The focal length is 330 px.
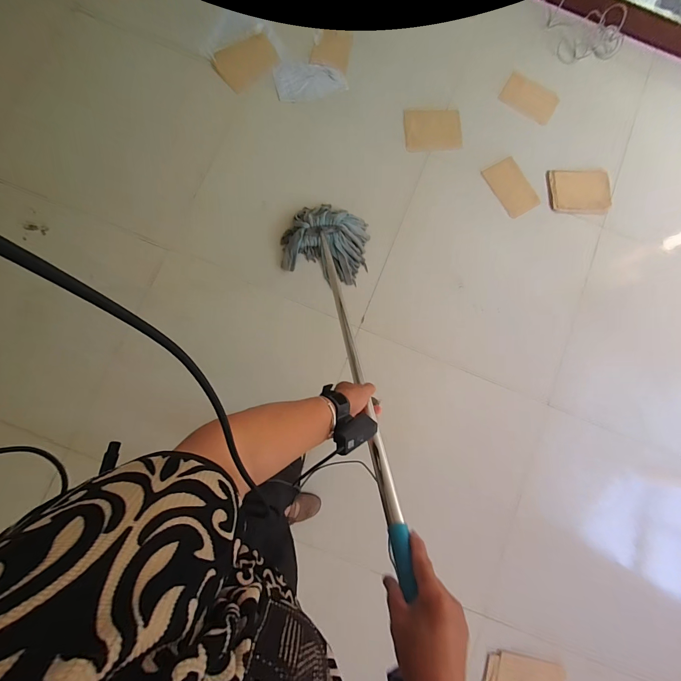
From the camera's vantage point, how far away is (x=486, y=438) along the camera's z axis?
1.234 metres

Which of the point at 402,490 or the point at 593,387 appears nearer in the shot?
the point at 402,490

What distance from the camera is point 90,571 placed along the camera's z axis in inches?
4.94

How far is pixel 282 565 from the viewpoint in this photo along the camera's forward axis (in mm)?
710

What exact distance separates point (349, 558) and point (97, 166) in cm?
185.5

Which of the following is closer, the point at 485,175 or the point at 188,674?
the point at 188,674

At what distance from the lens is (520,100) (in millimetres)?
1487

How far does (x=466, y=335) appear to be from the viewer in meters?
1.343

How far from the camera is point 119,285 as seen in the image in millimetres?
1339

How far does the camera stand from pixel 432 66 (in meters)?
1.368

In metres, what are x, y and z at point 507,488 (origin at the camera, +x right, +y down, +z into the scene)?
(0.622, 0.551, 1.213)

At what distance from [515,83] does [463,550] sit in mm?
1981

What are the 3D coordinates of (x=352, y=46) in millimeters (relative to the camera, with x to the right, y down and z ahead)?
(53, -1283, 1426)

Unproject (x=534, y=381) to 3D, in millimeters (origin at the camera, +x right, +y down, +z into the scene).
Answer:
(764, 162, 1288)

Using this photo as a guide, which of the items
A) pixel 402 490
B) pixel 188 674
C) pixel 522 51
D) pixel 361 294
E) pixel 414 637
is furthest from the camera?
pixel 522 51

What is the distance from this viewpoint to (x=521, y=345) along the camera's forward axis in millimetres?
1290

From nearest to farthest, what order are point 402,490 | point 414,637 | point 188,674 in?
point 188,674, point 414,637, point 402,490

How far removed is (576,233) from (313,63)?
134.8 centimetres

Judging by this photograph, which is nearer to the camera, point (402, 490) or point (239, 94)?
point (402, 490)

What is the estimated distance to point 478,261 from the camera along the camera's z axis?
1.329 m

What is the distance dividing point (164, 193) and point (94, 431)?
1250 millimetres

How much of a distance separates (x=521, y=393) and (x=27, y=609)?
55.73 inches

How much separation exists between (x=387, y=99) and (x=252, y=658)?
1738 millimetres
